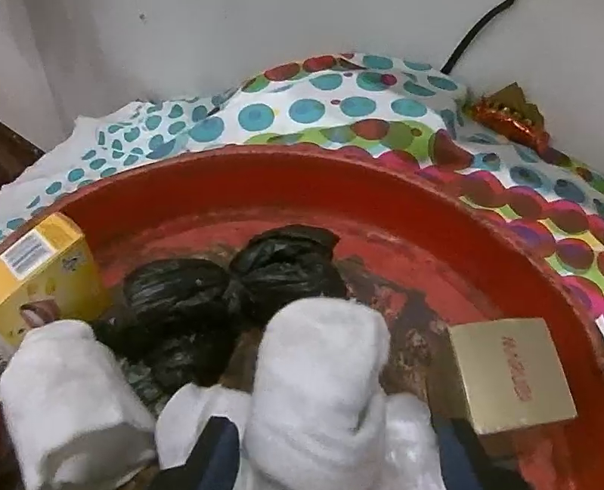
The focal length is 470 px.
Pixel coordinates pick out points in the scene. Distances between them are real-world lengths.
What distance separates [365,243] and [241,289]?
80mm

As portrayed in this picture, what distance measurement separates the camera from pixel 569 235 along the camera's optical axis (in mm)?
260

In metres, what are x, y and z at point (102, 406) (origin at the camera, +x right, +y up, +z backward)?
(-0.072, -0.055, -0.146)

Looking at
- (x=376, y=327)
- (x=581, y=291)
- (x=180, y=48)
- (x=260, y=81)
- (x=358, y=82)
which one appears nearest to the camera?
(x=376, y=327)

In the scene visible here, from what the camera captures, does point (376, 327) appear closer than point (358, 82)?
Yes

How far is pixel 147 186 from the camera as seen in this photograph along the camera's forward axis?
25.1 centimetres

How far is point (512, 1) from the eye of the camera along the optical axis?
288 millimetres

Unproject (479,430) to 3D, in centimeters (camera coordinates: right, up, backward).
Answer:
(6.0, -6.2, -13.9)

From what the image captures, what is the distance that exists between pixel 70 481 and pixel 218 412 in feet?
0.203

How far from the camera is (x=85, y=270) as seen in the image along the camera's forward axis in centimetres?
20.3

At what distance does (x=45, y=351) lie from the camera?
6.04 inches

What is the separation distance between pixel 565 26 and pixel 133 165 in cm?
49.5

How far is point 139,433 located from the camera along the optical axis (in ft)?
0.504

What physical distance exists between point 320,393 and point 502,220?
0.680ft

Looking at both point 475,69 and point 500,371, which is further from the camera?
point 475,69

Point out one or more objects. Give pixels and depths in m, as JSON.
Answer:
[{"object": "gold box", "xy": [512, 377], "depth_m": 0.150}, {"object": "yellow box", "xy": [21, 287], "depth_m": 0.175}]

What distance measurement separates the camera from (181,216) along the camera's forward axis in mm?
265

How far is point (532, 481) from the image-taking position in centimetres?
16.0
